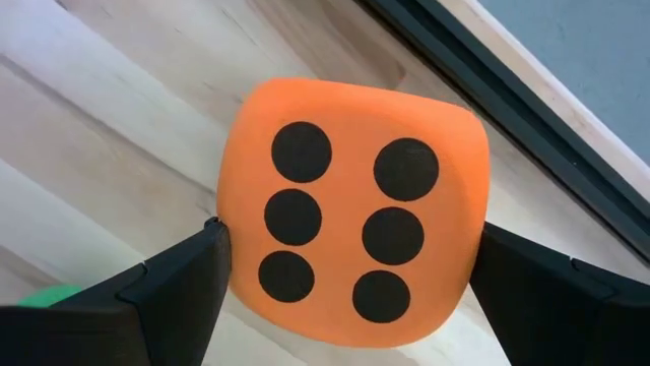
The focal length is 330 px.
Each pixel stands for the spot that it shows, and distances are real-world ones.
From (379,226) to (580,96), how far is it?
6.50 inches

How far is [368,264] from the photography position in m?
0.10

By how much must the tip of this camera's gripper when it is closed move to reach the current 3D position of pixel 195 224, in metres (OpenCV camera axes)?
(-0.084, 0.005, 0.083)

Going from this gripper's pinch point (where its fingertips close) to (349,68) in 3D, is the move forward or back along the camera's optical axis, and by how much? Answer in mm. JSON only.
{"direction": "forward", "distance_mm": 70}

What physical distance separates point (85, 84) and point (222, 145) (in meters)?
0.08

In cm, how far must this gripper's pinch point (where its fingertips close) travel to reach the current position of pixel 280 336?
13.0

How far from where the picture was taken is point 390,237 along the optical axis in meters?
0.10

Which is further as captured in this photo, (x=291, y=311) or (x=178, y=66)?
(x=178, y=66)

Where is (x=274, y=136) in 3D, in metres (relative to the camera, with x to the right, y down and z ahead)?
(-0.013, -0.013, 0.094)

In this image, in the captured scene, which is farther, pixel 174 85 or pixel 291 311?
pixel 174 85

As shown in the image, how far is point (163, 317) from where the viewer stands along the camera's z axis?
0.07 m

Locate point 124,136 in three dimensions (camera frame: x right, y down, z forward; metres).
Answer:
(-0.109, -0.026, 0.181)

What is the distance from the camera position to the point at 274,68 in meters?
0.18

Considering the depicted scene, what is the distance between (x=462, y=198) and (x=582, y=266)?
30 mm

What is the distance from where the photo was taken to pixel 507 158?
0.628 feet

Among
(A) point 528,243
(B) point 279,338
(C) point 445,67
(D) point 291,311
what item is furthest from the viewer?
(B) point 279,338

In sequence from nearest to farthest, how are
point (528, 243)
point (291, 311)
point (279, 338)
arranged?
point (528, 243)
point (291, 311)
point (279, 338)

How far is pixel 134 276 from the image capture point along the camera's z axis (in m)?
0.07

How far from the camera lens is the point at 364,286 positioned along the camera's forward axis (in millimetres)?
100

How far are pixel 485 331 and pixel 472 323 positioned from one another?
0.037 feet

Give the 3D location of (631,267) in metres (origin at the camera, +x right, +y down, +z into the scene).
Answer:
(0.196, 0.054, 0.208)

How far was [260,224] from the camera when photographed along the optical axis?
100 mm

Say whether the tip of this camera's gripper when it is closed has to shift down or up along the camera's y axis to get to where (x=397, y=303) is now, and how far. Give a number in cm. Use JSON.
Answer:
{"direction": "down", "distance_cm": 1.8}

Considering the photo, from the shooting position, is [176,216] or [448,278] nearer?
[448,278]

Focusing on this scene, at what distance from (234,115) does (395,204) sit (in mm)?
119

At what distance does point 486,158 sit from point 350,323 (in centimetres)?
6.4

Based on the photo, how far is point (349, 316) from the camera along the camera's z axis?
0.338 ft
